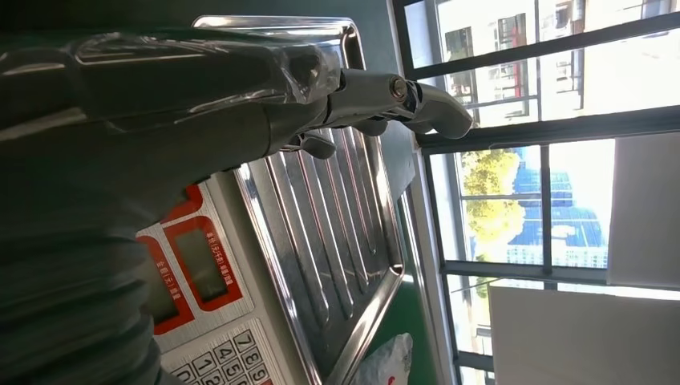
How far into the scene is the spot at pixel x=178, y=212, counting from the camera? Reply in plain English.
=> Looking through the camera, the spot at pixel x=178, y=212 is about 21.4 cm away.
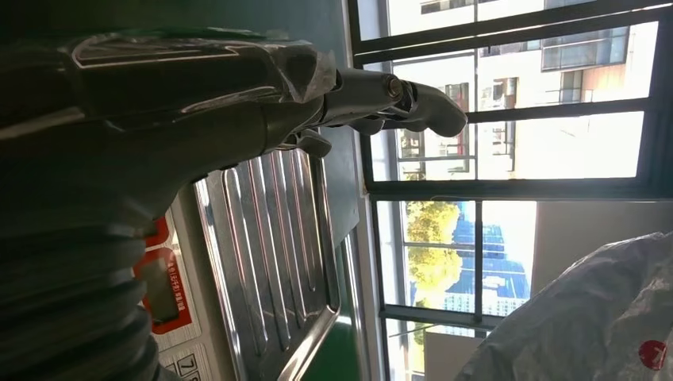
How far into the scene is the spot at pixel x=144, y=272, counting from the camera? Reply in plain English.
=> Looking through the camera, the spot at pixel x=144, y=272 is about 24.7 cm away.
